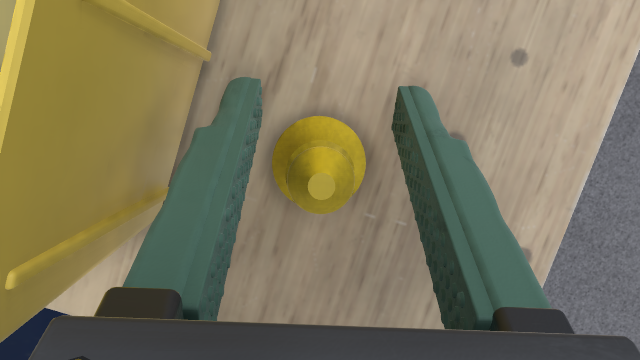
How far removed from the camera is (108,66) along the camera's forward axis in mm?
106

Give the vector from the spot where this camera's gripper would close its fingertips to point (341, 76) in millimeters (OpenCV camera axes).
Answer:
(6, -17, 31)

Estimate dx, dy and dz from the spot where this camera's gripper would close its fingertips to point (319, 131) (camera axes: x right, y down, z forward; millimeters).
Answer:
(-3, 8, 22)

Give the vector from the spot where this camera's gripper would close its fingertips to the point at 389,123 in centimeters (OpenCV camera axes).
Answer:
(2.7, 0.3, 3.4)

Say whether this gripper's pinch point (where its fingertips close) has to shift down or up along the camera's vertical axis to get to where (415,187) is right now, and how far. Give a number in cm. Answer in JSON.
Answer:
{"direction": "down", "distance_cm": 2.9}

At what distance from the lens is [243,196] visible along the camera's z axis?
12.5 centimetres

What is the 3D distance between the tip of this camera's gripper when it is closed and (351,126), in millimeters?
36

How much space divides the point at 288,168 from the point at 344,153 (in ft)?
0.065

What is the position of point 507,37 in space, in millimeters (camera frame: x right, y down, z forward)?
(79, -60, 196)

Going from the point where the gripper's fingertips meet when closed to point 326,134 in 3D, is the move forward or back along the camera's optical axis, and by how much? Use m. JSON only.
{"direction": "forward", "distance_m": 0.021}

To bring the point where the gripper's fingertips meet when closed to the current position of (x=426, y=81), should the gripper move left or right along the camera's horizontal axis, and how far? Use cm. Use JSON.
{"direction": "right", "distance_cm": 4.3}

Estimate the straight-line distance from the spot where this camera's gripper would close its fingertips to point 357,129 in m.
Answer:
0.037

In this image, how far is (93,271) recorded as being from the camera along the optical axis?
208 mm

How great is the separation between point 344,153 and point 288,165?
20mm

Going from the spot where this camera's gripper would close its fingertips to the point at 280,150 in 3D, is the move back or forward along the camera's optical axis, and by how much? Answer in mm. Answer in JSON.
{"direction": "forward", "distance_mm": 26}

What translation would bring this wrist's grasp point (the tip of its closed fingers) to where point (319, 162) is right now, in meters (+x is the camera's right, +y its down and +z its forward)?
(-0.003, 0.022, -0.028)

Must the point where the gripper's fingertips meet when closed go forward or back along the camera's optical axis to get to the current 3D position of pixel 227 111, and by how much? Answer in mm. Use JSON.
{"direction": "back", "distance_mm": 29}

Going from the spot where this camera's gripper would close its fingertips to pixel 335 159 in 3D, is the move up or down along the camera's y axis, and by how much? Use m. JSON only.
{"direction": "down", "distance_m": 0.021}

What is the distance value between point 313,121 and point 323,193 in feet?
0.207

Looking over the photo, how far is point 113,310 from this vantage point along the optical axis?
7.3cm
